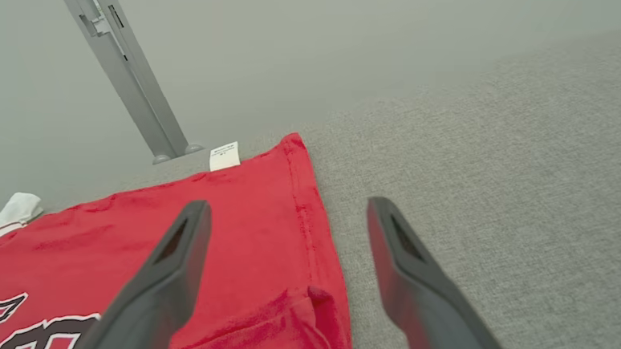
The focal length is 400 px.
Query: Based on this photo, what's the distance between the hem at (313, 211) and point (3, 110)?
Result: Somewhere around 26.9 in.
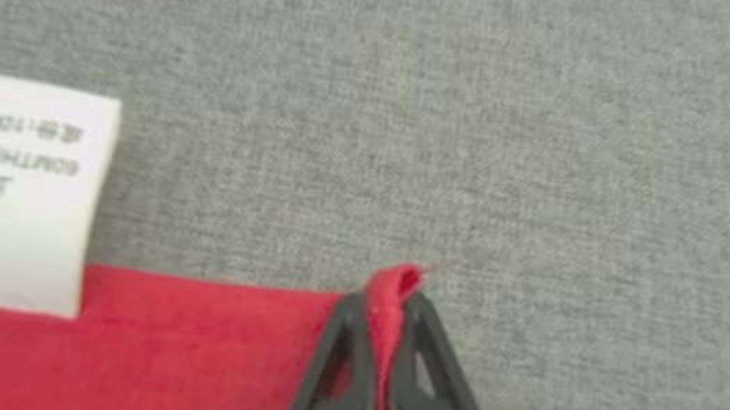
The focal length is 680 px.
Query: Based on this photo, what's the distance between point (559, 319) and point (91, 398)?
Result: Somewhere around 2.8 in.
